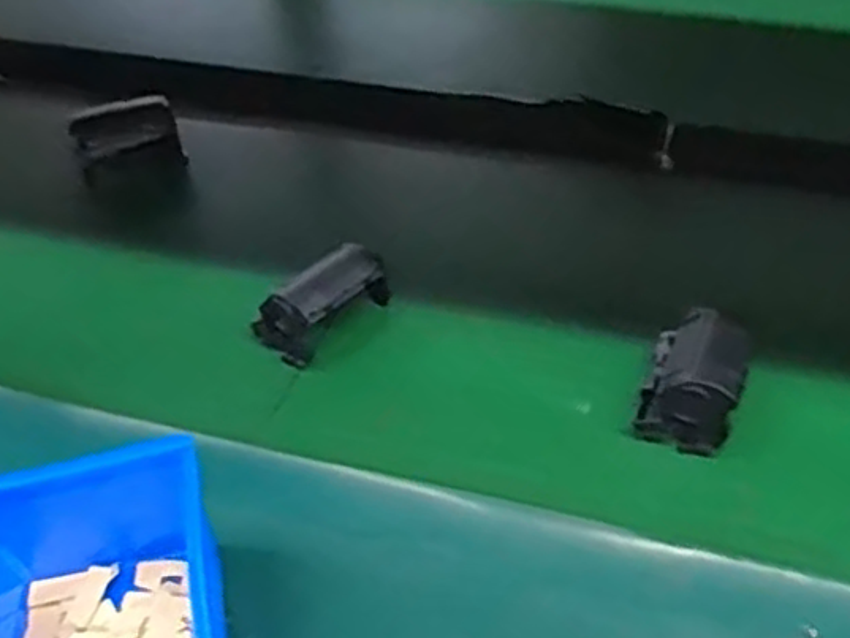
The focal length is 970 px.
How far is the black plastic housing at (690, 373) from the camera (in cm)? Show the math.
Edges: (720, 312), (675, 448)
Real span ≈ 7.3 cm
Span in pixels = √((720 − 675)² + (448 − 312)²) = 143 px
Distance = focal length × real span ÷ span in pixels = 970 × 7.3 ÷ 143 = 49.5 cm
